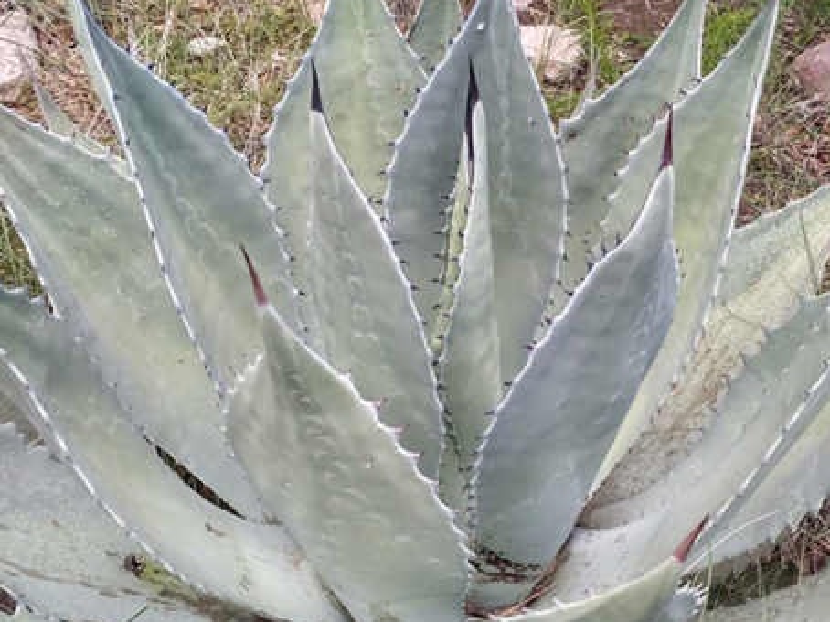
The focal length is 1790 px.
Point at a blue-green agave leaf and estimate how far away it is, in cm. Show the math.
Position in the image: (571, 405)
Opposite edges: (476, 602), (670, 167)
Apparent size = sqrt((670 - 476)**2 + (602 - 167)**2) = 476 px
Real size ~ 35.5 cm
Depth = focal length * real size / apparent size = 1790 * 35.5 / 476 = 133.5 cm
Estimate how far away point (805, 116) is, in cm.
229.7
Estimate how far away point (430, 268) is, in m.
1.50
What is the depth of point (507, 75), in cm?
145.6
